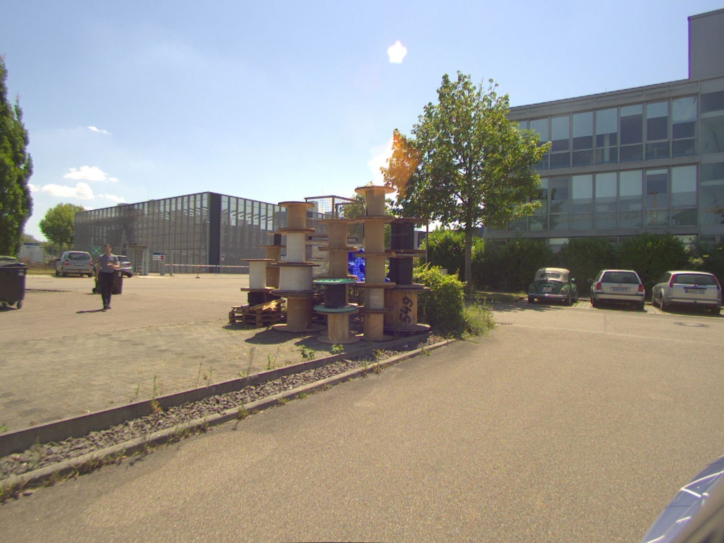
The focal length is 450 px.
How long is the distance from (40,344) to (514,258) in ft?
73.0

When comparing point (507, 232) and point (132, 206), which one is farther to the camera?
point (132, 206)

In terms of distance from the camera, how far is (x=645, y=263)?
2243 cm

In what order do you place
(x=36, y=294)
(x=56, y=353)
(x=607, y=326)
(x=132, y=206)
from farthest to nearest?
(x=132, y=206) → (x=36, y=294) → (x=607, y=326) → (x=56, y=353)

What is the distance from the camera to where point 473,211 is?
2016 centimetres

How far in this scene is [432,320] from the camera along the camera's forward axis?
10769mm

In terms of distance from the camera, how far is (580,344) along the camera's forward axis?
918cm

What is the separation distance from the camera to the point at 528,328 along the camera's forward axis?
11.0 metres

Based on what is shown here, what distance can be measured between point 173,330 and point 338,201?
14.2ft

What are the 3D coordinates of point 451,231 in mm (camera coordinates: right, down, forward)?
(5247, -2290, 26874)

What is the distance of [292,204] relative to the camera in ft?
30.5

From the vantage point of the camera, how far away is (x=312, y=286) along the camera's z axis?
31.1 feet

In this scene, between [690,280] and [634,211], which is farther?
[634,211]

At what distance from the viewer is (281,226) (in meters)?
9.21

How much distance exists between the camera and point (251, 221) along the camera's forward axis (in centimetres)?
5520

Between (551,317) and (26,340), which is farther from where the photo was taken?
(551,317)

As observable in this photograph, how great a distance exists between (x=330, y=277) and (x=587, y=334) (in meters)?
5.94

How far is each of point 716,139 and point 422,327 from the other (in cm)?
2685

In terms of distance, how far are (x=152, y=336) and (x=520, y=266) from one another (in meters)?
21.1

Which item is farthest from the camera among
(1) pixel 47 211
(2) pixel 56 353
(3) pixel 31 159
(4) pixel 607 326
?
(1) pixel 47 211

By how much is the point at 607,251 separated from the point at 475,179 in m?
8.32

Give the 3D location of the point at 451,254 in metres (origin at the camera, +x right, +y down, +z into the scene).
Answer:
(5.10, -0.97, 26.07)

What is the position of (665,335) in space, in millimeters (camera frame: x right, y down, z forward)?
(6800, 1395, 10569)
